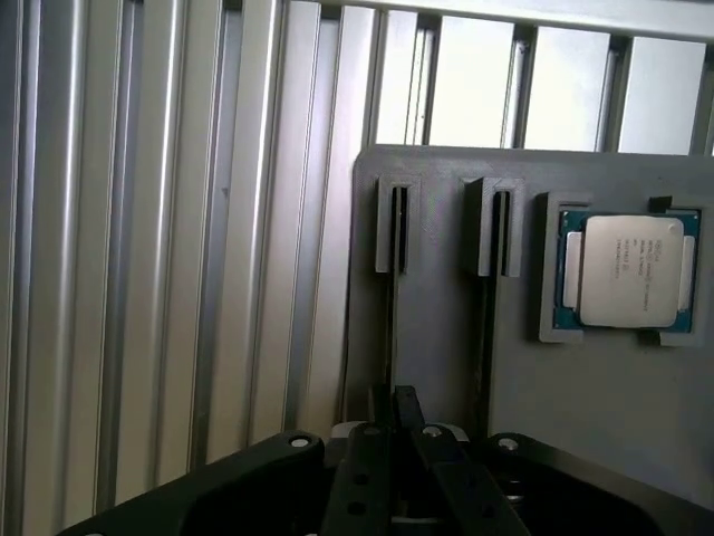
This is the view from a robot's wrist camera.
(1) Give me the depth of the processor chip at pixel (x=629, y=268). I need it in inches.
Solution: 6.5 inches
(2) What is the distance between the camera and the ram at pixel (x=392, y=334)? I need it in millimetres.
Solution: 172 millimetres
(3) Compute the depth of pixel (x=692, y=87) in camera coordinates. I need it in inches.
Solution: 7.1 inches
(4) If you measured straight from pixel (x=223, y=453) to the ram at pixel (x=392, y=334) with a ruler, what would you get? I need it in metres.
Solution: 0.092 metres
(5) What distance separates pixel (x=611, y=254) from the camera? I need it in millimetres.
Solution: 164 millimetres
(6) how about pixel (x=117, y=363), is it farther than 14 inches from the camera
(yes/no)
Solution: No
